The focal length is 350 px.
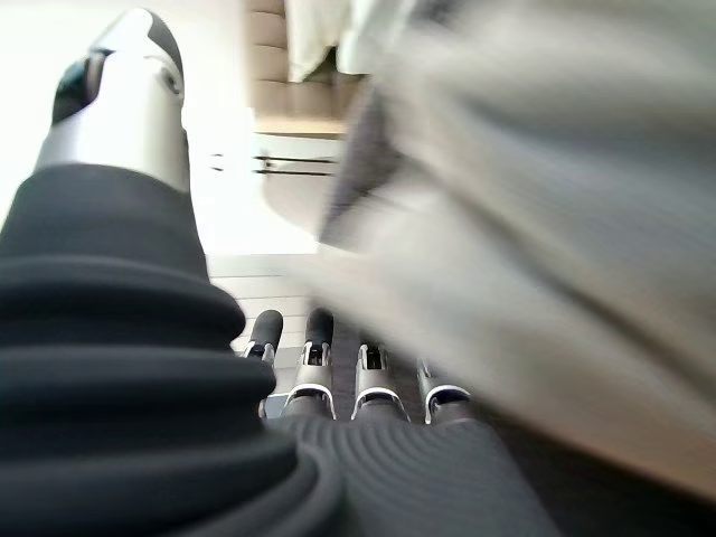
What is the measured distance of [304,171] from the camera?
1.639m

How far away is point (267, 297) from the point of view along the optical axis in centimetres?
139.7
